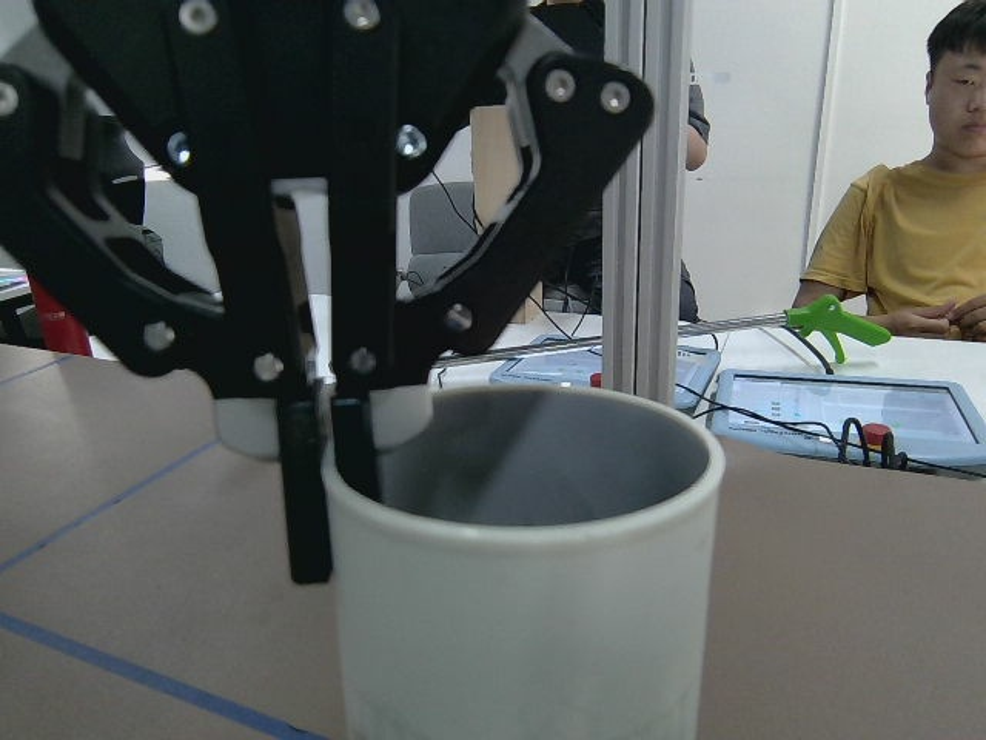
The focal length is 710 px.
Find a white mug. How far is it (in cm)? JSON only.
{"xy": [526, 569], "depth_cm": 11.2}
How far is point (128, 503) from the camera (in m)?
0.608
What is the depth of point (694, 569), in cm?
12.9
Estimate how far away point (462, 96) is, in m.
0.129
